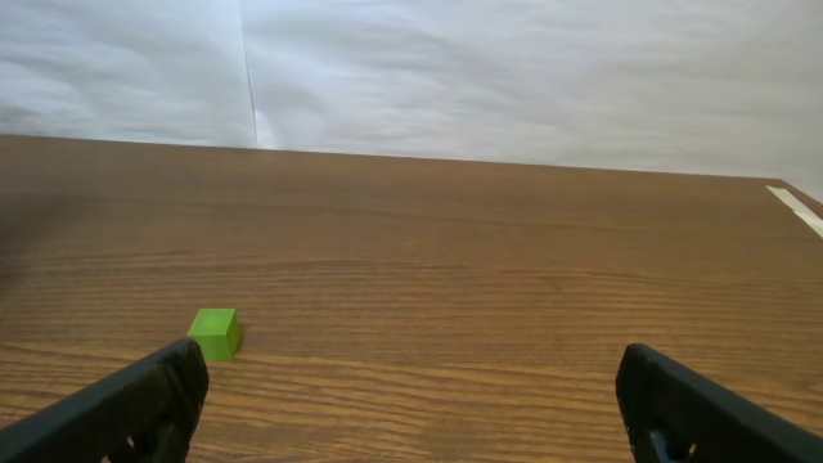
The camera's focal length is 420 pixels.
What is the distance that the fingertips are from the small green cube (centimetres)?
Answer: ~23.7 cm
